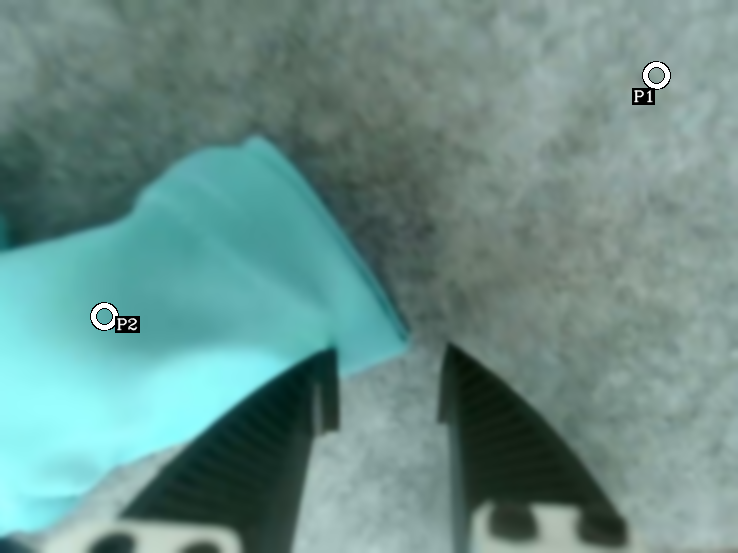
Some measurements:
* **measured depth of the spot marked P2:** 12 centimeters.
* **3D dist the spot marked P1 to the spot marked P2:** 13 centimeters.
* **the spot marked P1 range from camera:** 11 centimeters.
